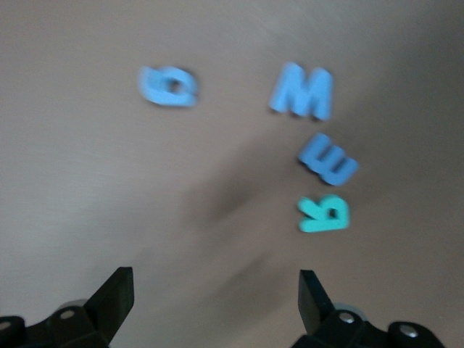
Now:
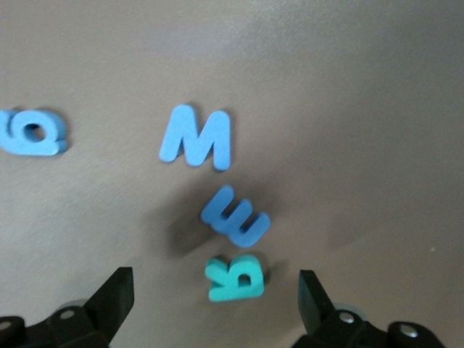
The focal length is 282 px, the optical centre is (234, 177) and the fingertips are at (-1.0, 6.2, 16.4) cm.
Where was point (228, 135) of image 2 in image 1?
[329, 91]
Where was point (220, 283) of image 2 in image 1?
[312, 216]
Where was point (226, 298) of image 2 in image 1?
[317, 230]
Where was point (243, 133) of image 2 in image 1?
[341, 91]
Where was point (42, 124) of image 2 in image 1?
[182, 79]
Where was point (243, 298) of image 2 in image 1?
[331, 229]
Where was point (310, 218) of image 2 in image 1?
[389, 165]
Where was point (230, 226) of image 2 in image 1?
[324, 167]
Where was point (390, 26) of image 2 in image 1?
out of view
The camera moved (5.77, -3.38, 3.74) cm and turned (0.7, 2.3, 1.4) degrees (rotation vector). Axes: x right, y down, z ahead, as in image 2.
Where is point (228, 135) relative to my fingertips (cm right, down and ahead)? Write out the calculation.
In image 1: (329, 91)
Lens distortion: small
Corrected for the turn = (329, 91) rotated by (-0.7, -2.3, -1.4) degrees = (314, 94)
Parallax in x = 314 - 228 = 86 px
Pixels from centre = 314 - 234 = 80 px
Depth = (focal length × move right - pixels from centre × move ahead) / parallax = (282 × 5.77 - 80 × 3.74) / 86 = (1627.14 - 299.2) / 86 = 1327.94 / 86 = 15.4 cm
Right of the camera = (x - centre x) × depth / focal length = (228 - 234) × 15.4 / 282 = -0.3 cm
Down from the camera = (y - centre y) × depth / focal length = (135 - 177) × 15.4 / 282 = -2.3 cm
Offset = (right, down, depth) - fingertips = (-0.3, -2.3, 15.4) - (-1.0, 6.2, 16.4) = (0.7, -8.5, -1.0) cm
Between the fingers? no
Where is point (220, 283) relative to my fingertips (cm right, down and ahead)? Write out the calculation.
In image 1: (312, 216)
Lens distortion: small
Corrected for the turn = (312, 216) rotated by (-0.7, -2.3, -1.4) degrees = (301, 217)
Parallax in x = 301 - 220 = 81 px
Pixels from centre = 301 - 234 = 67 px
Depth = (focal length × move right - pixels from centre × move ahead) / parallax = (282 × 5.77 - 67 × 3.74) / 81 = (1627.14 - 250.58) / 81 = 1376.56 / 81 = 17.0 cm
Right of the camera = (x - centre x) × depth / focal length = (220 - 234) × 17.0 / 282 = -0.8 cm
Down from the camera = (y - centre y) × depth / focal length = (283 - 177) × 17.0 / 282 = 6.4 cm
Offset = (right, down, depth) - fingertips = (-0.8, 6.4, 17.0) - (-1.0, 6.2, 16.4) = (0.2, 0.2, 0.6) cm
Between the fingers? maybe
